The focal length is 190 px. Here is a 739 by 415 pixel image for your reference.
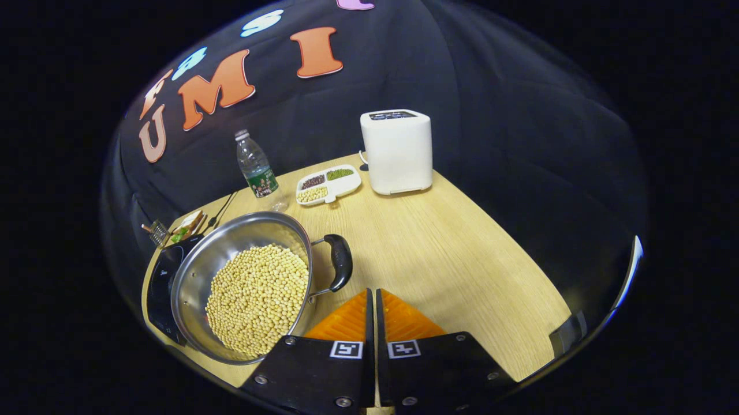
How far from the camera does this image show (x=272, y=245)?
0.853 ft

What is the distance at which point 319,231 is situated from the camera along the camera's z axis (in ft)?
0.989

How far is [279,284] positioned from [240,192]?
51.2 centimetres

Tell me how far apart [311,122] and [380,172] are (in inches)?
16.39

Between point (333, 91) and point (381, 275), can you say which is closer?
point (381, 275)

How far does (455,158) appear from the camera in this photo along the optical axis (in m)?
0.709

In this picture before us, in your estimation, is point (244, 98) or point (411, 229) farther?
point (244, 98)

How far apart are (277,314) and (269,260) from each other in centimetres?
10.1

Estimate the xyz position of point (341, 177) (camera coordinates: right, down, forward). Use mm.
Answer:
(-66, -89, 412)

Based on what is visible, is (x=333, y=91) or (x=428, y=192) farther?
(x=333, y=91)

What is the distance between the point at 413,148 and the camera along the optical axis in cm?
27.7

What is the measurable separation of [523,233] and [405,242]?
2.042 ft

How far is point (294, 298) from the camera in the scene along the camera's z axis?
0.182 meters

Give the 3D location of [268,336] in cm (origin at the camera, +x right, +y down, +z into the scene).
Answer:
(-11.4, 15.9, 13.7)

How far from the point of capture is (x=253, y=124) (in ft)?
1.570

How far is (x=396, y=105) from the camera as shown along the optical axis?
548mm

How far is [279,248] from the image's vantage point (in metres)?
0.255

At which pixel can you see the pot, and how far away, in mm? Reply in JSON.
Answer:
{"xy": [245, 286], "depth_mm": 200}
